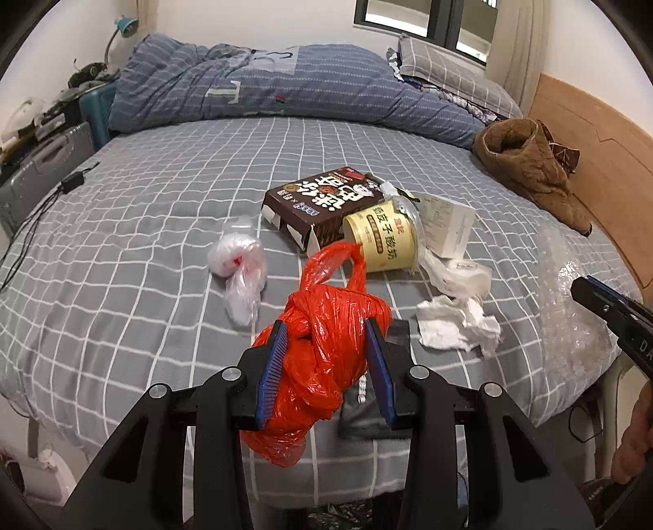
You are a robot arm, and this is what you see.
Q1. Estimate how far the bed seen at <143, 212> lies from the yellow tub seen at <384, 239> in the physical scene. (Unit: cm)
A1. 35.6 cm.

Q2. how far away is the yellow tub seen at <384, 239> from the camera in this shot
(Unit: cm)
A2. 24.0 cm.

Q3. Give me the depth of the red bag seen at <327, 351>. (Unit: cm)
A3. 10.5 cm.

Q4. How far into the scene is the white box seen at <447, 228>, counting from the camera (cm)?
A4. 26.8 cm.

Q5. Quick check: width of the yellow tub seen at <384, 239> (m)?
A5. 0.067 m.

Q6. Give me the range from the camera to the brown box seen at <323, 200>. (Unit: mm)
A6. 289 mm.

